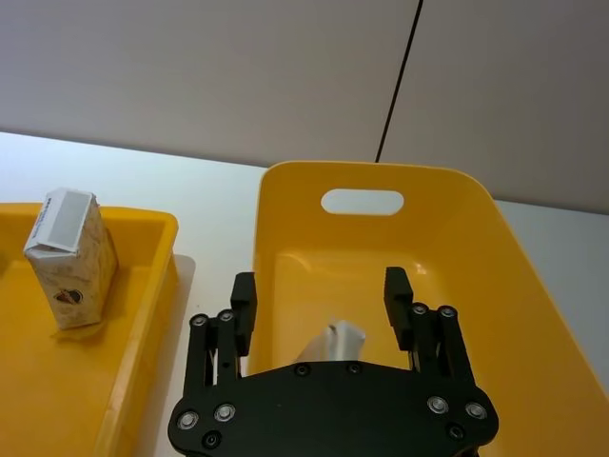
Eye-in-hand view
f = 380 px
<question>What is the true 3D distance from the tall yellow bin near 322,261 to the beige carton near 70,254, in inches? Roughly is fine. Leave out the unit.</question>
<answer>9</answer>
<question>Which would the camera see as farther away: the tall yellow bin near 322,261 or the beige carton?</question>
<answer>tall yellow bin</answer>
<question>What's the end-to-end length of the beige carton, in inches? Roughly is fine. Leave out the unit.</question>
<answer>4</answer>
<question>What depth would a depth sensor at the camera report for the small yellow tray near 74,386, in inches? Roughly is fine. Leave out the unit.</question>
<answer>11</answer>
